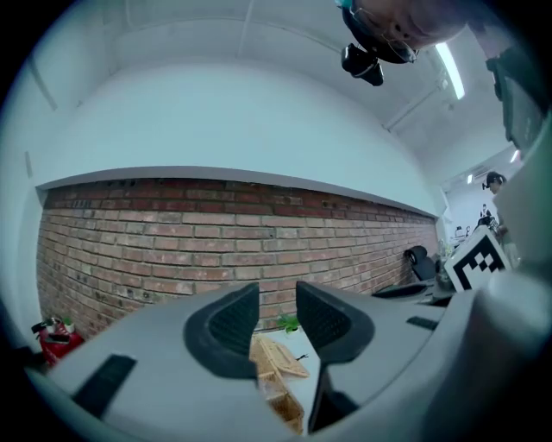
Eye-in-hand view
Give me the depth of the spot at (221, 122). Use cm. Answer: 50.0 cm
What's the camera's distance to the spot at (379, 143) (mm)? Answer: 1041 mm
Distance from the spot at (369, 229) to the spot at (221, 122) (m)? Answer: 1.096 m
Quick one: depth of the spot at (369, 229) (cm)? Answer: 79.9 cm
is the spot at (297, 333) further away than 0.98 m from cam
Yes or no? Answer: no
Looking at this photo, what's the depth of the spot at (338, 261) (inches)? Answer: 25.7 in
